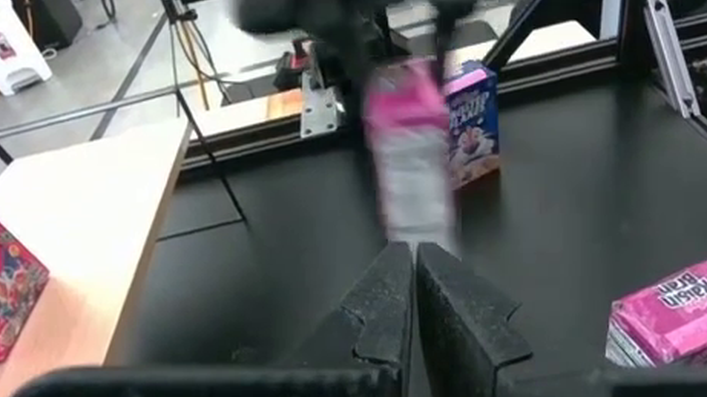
Prompt: Which one is closer up, the spot at column 258, row 328 or the spot at column 552, row 49?
Response: Between the spot at column 258, row 328 and the spot at column 552, row 49, the one more in the foreground is the spot at column 258, row 328.

Prompt: Is the spot at column 405, row 322 or the spot at column 63, row 184 the nearer one?
Response: Looking at the spot at column 405, row 322 and the spot at column 63, row 184, the camera sits closer to the spot at column 405, row 322.

Prompt: Is the spot at column 187, row 279 more distant from the camera than 25 cm? (Y/N)
Response: Y.

Prompt: What depth would a depth sensor at the camera report for the spot at column 574, row 333?
Response: The spot at column 574, row 333 appears at a camera distance of 39.3 cm.

